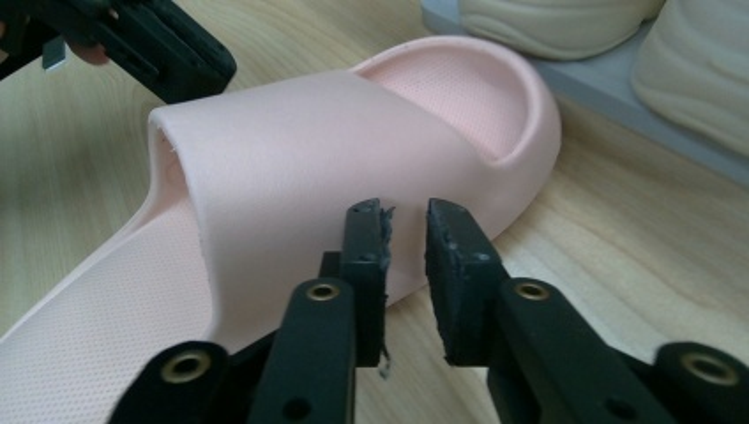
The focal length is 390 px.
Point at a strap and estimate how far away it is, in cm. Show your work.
Pixel: (292, 168)
Edges: (200, 228), (471, 147)
Size in pixels = √((471 - 200)² + (228 - 147)²) = 283 px
Real size ≈ 7.0 cm
Depth = focal length × real size / size in pixels = 390 × 7.0 / 283 = 9.6 cm
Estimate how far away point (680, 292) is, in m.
0.126
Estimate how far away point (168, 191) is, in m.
0.162
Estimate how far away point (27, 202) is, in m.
0.243
